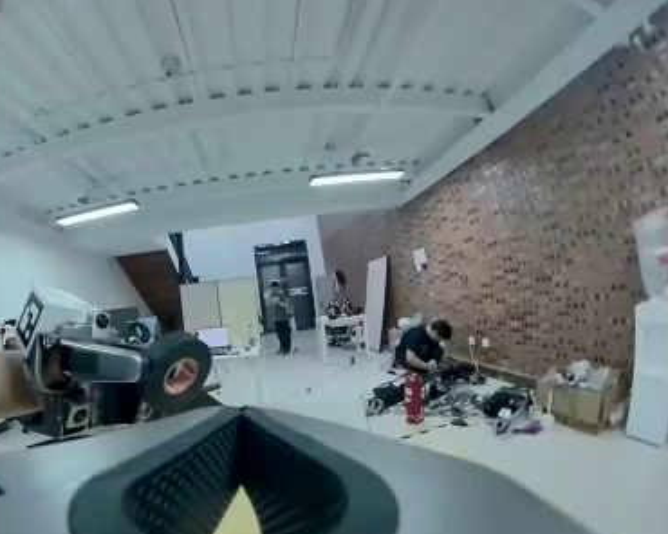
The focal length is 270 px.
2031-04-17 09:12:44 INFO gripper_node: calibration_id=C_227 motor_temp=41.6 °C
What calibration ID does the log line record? The log line records the calibration ID C_227.
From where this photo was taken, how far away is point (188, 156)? 2.75 m, roughly.
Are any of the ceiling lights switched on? Yes, they are lit.
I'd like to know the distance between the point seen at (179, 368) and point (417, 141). Approximately 3.98 m.
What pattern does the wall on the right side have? Brickwork with scattered darker bricks
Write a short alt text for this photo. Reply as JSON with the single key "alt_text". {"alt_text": "Wide-angle view of a bright workshop with a brick wall, people in the background and equipment spread over a pale floor"}
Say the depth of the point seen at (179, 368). Around 0.20 m.
